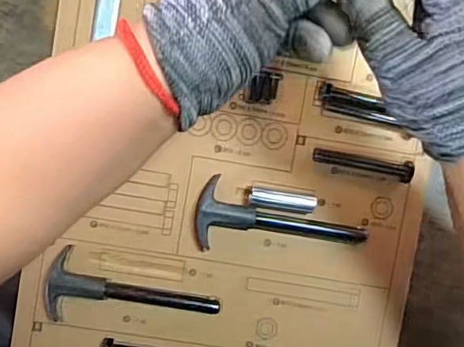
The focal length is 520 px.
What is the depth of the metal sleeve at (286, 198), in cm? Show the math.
Edge pixels: (247, 195), (317, 206)
True size ≈ 5.5 cm
Apparent size = √((317 - 247)² + (206 - 195)²) = 71 px
Depth = focal length · true size / apparent size = 520 · 5.5 / 71 = 40.3 cm
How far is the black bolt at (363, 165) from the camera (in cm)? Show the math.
Edge pixels: (312, 158), (414, 173)
True size ≈ 8.0 cm
Apparent size = √((414 - 312)² + (173 - 158)²) = 103 px
Depth = focal length · true size / apparent size = 520 · 8.0 / 103 = 40.4 cm
